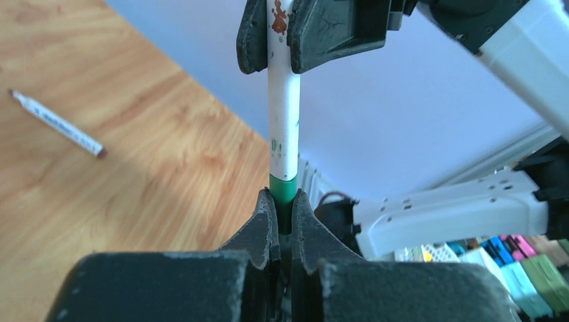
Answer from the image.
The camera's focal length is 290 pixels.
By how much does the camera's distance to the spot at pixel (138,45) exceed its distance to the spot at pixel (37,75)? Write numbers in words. one hundred fifty-eight millimetres
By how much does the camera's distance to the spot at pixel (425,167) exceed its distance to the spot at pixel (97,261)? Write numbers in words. six hundred twenty-seven millimetres
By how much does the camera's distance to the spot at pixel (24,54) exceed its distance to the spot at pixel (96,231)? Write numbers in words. forty-nine millimetres
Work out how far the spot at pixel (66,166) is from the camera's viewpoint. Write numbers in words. three hundred three millimetres
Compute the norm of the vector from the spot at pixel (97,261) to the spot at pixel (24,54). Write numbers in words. four hundred forty-two millimetres
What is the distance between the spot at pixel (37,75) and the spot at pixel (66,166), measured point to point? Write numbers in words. one hundred twenty-six millimetres
